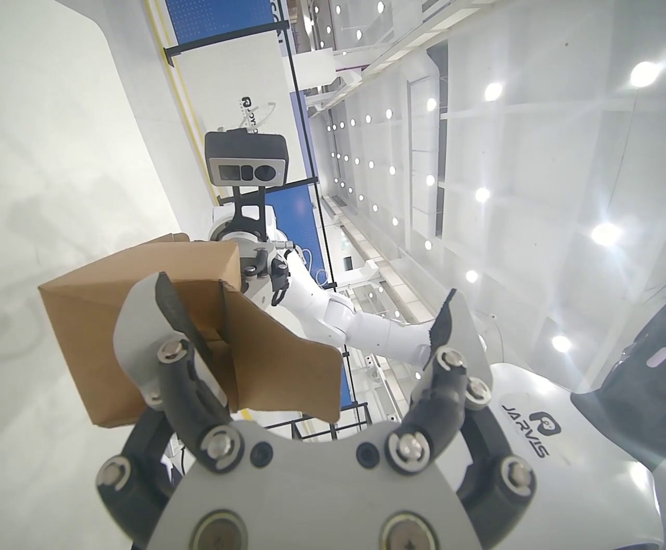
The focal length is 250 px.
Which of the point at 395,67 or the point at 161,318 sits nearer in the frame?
the point at 161,318

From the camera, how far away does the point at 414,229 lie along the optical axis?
18.763 ft

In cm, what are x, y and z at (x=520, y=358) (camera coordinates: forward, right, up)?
(408.9, 345.9, -133.7)

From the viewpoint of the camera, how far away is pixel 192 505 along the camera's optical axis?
4.8 cm

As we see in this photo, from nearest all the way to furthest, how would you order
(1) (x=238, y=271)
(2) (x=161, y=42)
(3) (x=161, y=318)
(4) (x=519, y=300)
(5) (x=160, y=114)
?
(3) (x=161, y=318), (1) (x=238, y=271), (5) (x=160, y=114), (2) (x=161, y=42), (4) (x=519, y=300)

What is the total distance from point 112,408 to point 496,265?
16.591ft

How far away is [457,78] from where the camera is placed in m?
3.774

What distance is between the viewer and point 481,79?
3.437m

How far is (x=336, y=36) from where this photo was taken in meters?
5.249

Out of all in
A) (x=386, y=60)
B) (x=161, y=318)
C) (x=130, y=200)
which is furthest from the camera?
(x=386, y=60)

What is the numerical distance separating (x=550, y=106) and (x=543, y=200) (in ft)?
3.799

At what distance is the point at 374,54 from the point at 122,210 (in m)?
6.387

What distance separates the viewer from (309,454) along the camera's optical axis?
5.6 cm

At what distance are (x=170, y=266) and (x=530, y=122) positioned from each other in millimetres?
4594

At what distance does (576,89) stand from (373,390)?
18.671ft

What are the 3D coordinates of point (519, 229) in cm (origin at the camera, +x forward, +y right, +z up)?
(361.2, 302.5, 74.7)

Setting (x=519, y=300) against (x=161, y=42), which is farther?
(x=519, y=300)

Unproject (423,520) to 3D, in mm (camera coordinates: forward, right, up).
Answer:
(45, 20, -47)

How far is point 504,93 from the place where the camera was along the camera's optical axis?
3218 millimetres

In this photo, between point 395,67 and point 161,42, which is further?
point 395,67

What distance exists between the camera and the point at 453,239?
4769 millimetres

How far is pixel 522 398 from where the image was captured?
1.058 feet

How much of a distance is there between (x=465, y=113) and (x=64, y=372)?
5.239 metres
